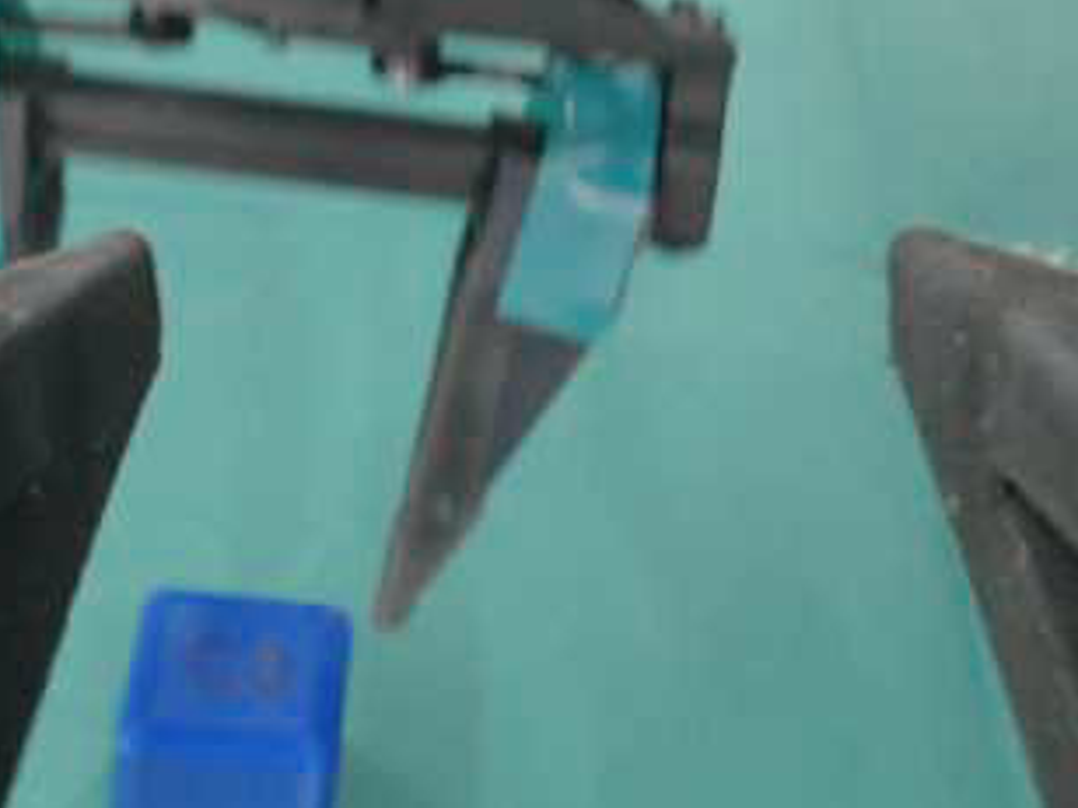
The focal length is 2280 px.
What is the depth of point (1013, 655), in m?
0.132
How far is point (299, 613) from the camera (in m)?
0.421
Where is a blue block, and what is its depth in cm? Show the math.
Location: (232, 725)
Edge pixels: (119, 728), (338, 748)
Size in pixels = √((338 - 119)² + (748 - 728)²) = 220 px
Actual size ≈ 3.9 cm
Depth = focal length · actual size / size in pixels = 2280 · 3.9 / 220 = 40.4 cm
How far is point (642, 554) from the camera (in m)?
0.501
